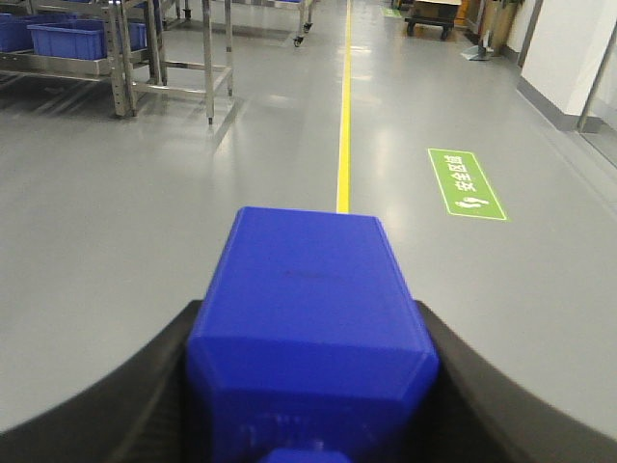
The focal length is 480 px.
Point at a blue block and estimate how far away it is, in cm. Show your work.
Position in the image: (311, 352)
Opposite edges: (190, 335), (427, 332)
Span in pixels = √((427 - 190)² + (335 - 332)²) = 237 px
Physical span ≈ 4.5 cm
Depth = focal length × physical span / span in pixels = 480 × 4.5 / 237 = 9.1 cm
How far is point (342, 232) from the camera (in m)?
0.139
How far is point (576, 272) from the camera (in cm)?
187.6
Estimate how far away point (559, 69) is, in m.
3.352
